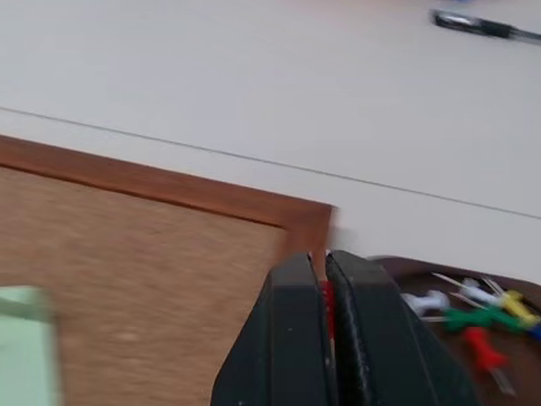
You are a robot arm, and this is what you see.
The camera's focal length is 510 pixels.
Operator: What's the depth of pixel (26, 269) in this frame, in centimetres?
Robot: 17.0 centimetres.
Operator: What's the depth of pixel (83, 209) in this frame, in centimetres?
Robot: 19.5 centimetres.
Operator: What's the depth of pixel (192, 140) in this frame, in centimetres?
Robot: 26.0 centimetres.
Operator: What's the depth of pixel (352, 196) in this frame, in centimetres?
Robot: 24.0 centimetres.
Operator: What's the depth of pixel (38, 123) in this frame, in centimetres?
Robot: 25.7 centimetres.
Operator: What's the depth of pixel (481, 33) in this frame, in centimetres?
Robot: 42.8 centimetres.
